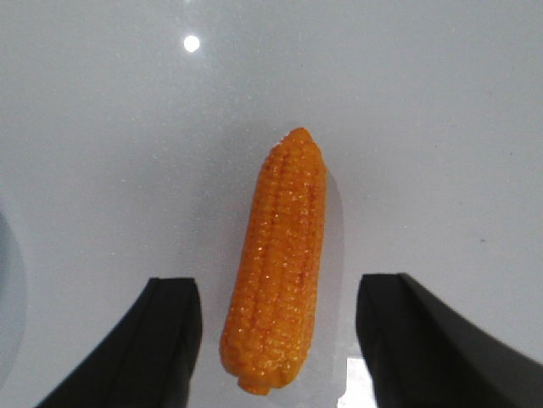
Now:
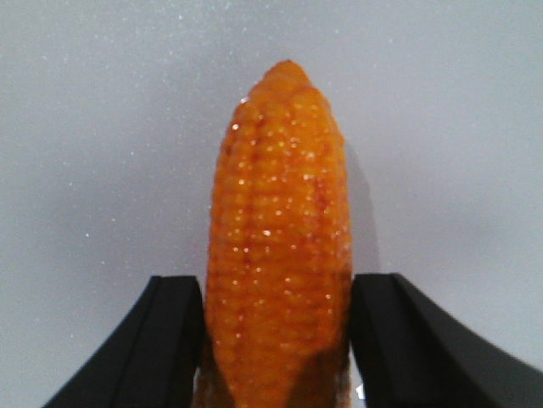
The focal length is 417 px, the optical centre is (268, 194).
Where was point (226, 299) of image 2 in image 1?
[265, 237]
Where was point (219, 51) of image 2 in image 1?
[258, 120]
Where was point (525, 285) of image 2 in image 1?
[424, 249]
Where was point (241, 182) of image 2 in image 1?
[272, 183]
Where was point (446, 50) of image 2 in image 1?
[379, 123]
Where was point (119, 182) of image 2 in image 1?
[198, 189]
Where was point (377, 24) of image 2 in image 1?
[343, 109]
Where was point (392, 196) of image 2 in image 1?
[351, 200]
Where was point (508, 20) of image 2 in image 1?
[410, 109]
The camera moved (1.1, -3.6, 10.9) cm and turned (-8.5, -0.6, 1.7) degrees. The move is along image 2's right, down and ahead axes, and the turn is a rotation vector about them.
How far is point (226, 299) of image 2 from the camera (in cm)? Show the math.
Match in image 1: (265, 237)
Lens distortion: small
With the camera's turn undone = (265, 237) rotated by (8.5, 0.6, -1.7) degrees = (270, 175)
Disparity in y = 175 − 299 = -124 px
Pixels from centre = 175 − 194 = -19 px
Depth = (focal length × move down − pixels from centre × move ahead) ÷ disparity = (417 × (-3.6) − (-19) × 10.9) ÷ (-124) = (-1501.2 − (-207.1)) ÷ (-124) = -1294.1 ÷ (-124) = 10.4 cm
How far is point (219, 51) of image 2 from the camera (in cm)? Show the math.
Match in image 1: (258, 120)
Lens distortion: small
With the camera's turn undone = (258, 120) rotated by (8.5, 0.6, -1.7) degrees = (259, 54)
Disparity in x = 259 − 219 = 40 px
Pixels from centre = 259 − 268 = -9 px
Depth = (focal length × move right − pixels from centre × move ahead) ÷ disparity = (417 × 1.1 − (-9) × 10.9) ÷ 40 = (458.7 − (-98.1)) ÷ 40 = 556.8 ÷ 40 = 13.9 cm
